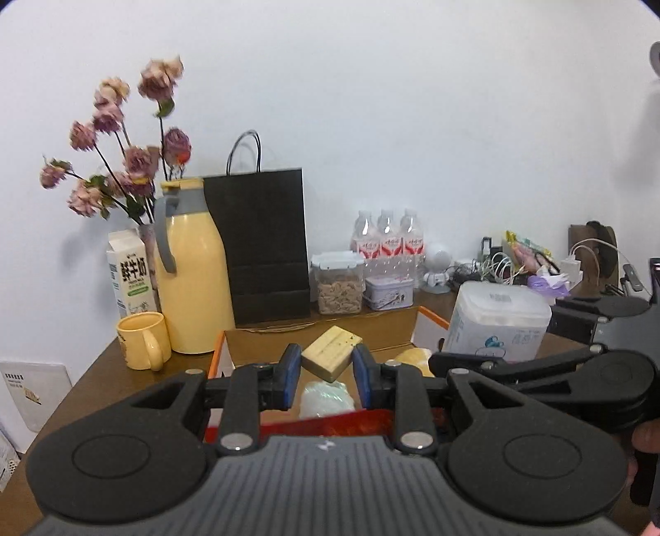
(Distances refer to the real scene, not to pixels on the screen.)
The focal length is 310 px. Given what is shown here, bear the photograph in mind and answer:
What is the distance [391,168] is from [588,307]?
2.234 feet

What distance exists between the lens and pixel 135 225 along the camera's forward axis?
0.67 meters

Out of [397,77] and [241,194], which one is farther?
[397,77]

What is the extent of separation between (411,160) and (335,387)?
66.7 cm

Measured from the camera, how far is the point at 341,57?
67.0cm

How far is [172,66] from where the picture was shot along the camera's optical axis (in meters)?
0.37

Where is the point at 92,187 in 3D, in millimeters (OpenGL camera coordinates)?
(-459, 172, -454)

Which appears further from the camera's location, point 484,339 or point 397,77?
point 397,77

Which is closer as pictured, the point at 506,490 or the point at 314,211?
the point at 506,490

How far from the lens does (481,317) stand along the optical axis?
15.7 cm

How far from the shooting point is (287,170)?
61.1cm

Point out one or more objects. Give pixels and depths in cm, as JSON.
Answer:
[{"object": "black paper bag", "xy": [264, 243], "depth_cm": 64.4}, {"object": "milk carton", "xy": [130, 276], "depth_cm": 53.3}, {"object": "small yellowish wooden block", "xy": [332, 351], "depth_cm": 15.4}, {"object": "yellow mug", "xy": [144, 340], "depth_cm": 42.3}, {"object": "yellow thermos jug", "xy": [192, 280], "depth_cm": 48.9}, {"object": "tin", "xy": [390, 291], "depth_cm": 69.9}]

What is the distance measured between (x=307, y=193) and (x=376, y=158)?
0.675 feet

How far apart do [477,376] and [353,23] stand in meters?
0.93

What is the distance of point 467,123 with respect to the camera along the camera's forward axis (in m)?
0.78

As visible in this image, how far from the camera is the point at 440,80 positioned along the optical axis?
0.73 m

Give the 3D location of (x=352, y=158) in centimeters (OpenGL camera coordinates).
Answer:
(6.5, 29.8, -74.5)

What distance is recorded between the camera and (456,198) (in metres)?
0.83
